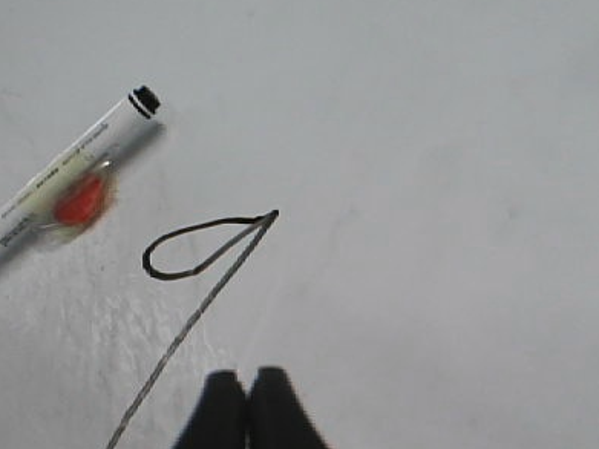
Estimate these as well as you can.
point (x=201, y=316) distance from lens ... 32.7 centimeters
point (x=100, y=26) distance from lens ... 41.9 centimeters
point (x=58, y=111) distance from lens ... 40.8 centimeters
point (x=576, y=170) distance from lens ... 28.6 centimeters
point (x=504, y=368) distance from lens ... 27.1 centimeters
point (x=340, y=405) distance from lens ... 28.9 centimeters
point (x=147, y=192) distance to camera ... 36.4 centimeters
distance point (x=147, y=192) to point (x=340, y=405) ... 14.4 centimeters
